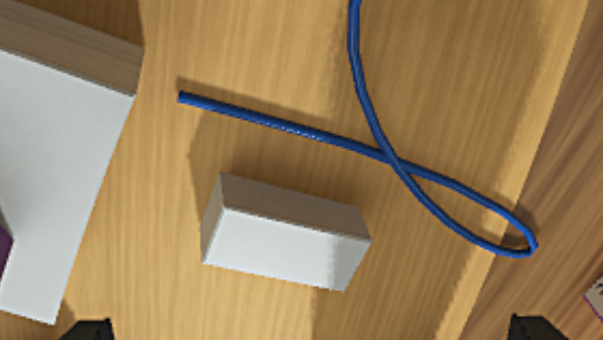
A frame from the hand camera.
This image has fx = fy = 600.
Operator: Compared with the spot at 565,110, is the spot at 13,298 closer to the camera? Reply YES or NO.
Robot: YES
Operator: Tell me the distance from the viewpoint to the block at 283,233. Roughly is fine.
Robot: 195 mm
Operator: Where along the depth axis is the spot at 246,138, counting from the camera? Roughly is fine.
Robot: 200 mm
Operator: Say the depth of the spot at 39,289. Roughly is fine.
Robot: 170 mm
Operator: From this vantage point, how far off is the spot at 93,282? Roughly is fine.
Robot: 219 mm
